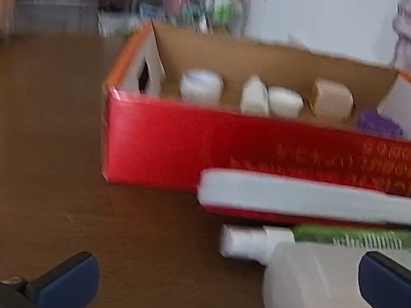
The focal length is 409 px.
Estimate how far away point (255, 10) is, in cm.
202.6
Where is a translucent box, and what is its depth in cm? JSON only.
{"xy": [314, 299], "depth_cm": 17.6}
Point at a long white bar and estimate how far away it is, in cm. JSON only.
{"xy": [341, 203], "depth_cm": 24.7}
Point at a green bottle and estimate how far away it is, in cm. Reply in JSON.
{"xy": [358, 236], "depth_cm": 23.9}
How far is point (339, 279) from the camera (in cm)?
19.0
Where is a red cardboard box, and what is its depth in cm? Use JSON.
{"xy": [178, 146], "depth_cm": 27.5}
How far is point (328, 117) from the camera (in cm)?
47.3
